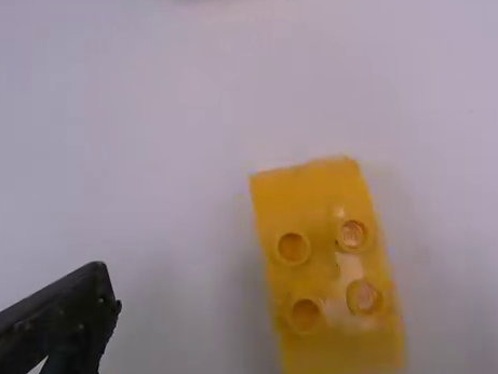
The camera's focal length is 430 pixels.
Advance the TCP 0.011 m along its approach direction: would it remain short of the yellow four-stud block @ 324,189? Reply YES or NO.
YES.
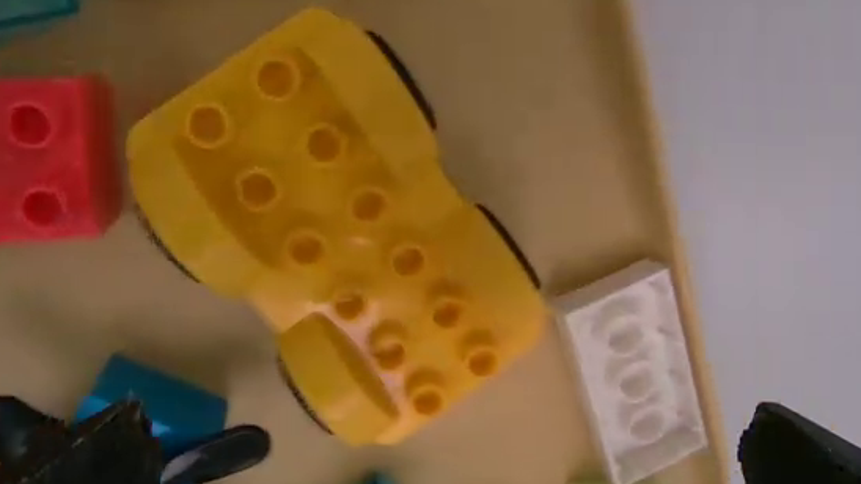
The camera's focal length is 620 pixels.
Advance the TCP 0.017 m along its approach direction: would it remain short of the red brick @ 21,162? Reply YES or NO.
YES.
